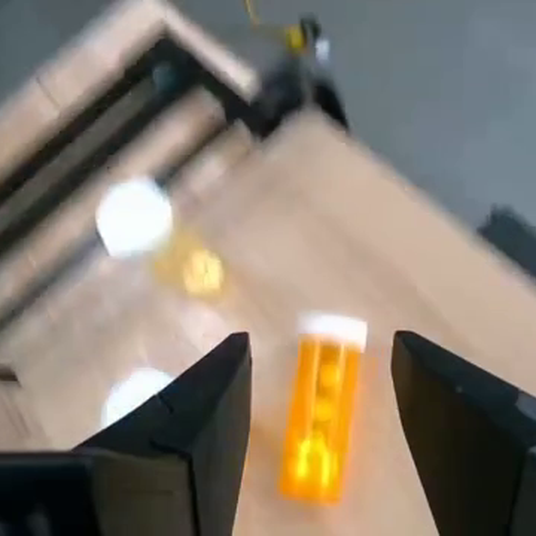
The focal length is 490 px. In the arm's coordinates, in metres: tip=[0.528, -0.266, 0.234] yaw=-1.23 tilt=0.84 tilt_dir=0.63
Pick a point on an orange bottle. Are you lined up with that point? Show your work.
Orange bottle: at (320, 413)
Spot straight below the gripper: (379, 408)
Gap right in the image ≈ -0.019 m
Gap up in the image ≈ -0.003 m
Image right, in the arm's axes = (cos(yaw), sin(yaw)) = (cos(-1.23), sin(-1.23)) = (0.334, -0.942)
Image up, in the arm's axes = (-sin(yaw), cos(yaw)) = (0.942, 0.334)
Move = gap right × image right + gap up × image up = -0.019 × (0.334, -0.942) + (-0.003) × (0.942, 0.334) = (-0.009, 0.017) m
Goal = tip + move = (0.528, -0.266) + (-0.009, 0.017) = (0.519, -0.249) m
Length of the move = √((-0.009)² + 0.017²) = 0.019 m
Lined up (within 0.02 m)? 0.019 < 0.02, so yes
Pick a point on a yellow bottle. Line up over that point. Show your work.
Yellow bottle: at (149, 231)
Spot straight below the gripper: (379, 408)
Gap right in the image ≈ -0.064 m
Gap up in the image ≈ 0.052 m
Image right, in the arm's axes = (cos(yaw), sin(yaw)) = (cos(-1.23), sin(-1.23)) = (0.334, -0.942)
Image up, in the arm's axes = (-sin(yaw), cos(yaw)) = (0.942, 0.334)
Move = gap right × image right + gap up × image up = -0.064 × (0.334, -0.942) + 0.052 × (0.942, 0.334) = (0.028, 0.078) m
Goal = tip + move = (0.528, -0.266) + (0.028, 0.078) = (0.556, -0.188) m
Length of the move = √(0.028² + 0.078²) = 0.083 m
Lined up to begin with (within 0.02 m)? 0.083 ≥ 0.02, so no
